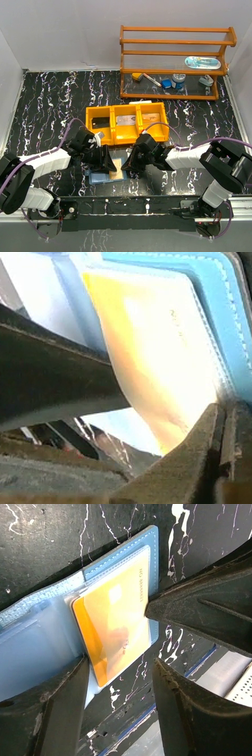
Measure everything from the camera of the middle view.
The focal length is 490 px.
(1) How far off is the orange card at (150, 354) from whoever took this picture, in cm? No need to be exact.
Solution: 17 centimetres
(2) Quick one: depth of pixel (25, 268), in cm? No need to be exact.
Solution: 23 centimetres
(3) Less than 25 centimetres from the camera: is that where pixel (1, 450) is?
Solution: Yes
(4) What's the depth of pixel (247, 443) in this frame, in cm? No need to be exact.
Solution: 10 centimetres
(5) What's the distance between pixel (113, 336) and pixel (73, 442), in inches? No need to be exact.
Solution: 8 inches
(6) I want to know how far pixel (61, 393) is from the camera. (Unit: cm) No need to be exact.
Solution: 21 centimetres
